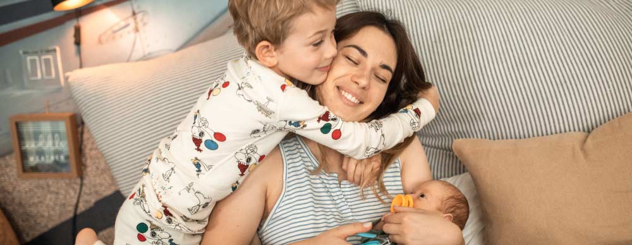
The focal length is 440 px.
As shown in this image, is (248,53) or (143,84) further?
(143,84)

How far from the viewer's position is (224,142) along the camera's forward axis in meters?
1.08

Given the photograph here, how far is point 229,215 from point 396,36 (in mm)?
748

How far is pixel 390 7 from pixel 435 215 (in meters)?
0.86

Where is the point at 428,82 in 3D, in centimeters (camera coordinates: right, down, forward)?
(39, -14, 153)

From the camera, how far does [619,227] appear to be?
1.13 m

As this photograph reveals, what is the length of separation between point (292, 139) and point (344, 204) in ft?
0.83

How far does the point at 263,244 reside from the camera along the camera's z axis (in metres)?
1.31

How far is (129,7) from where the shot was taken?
6.48 feet

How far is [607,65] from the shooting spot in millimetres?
1440

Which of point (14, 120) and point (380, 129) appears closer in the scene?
point (380, 129)

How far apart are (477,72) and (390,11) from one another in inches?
15.5

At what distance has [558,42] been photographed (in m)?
1.52

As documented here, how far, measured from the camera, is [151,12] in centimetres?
201

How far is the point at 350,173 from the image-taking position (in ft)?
4.31

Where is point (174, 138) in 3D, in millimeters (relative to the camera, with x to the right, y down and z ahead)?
(-386, 44, 1191)

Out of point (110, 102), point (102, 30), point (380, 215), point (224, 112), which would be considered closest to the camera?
point (224, 112)

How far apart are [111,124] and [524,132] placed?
148 cm

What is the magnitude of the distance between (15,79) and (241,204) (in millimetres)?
1314

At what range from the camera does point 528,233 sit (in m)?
1.23

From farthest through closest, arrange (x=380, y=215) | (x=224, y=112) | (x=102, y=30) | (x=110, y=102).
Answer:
1. (x=102, y=30)
2. (x=110, y=102)
3. (x=380, y=215)
4. (x=224, y=112)

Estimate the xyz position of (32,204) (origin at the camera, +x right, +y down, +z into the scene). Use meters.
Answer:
(-1.27, 0.37, 1.96)
